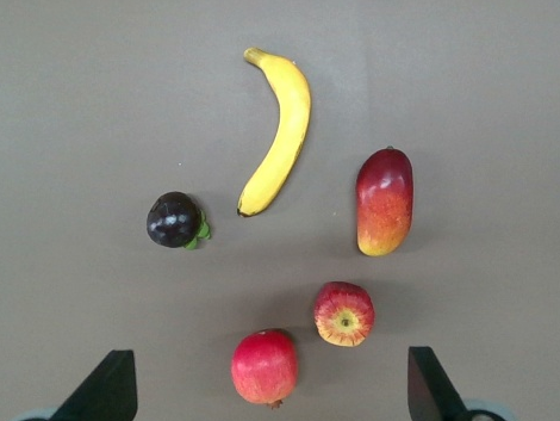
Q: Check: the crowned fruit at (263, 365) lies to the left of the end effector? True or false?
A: True.
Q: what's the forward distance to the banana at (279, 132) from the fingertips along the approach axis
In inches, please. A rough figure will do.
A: Around 14 in forward.
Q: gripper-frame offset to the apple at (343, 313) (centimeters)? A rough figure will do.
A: In the gripper's own frame, the offset from the fingertips to the apple at (343, 313) is 5 cm to the right, 11 cm down and 33 cm forward.
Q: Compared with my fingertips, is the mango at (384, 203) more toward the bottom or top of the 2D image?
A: The mango at (384, 203) is nearer the top of the 2D image than the fingertips.
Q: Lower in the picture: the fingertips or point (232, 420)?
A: In the picture, point (232, 420) appears lower than the fingertips.
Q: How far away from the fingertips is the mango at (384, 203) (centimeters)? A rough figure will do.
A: I estimate 35 cm.
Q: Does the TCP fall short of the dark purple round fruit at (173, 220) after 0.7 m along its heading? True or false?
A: False.
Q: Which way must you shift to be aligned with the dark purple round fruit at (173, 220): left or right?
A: Left.
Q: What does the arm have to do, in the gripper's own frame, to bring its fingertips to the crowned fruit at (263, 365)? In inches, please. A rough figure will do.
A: Shift 1 in to the left, 6 in down and 13 in forward.
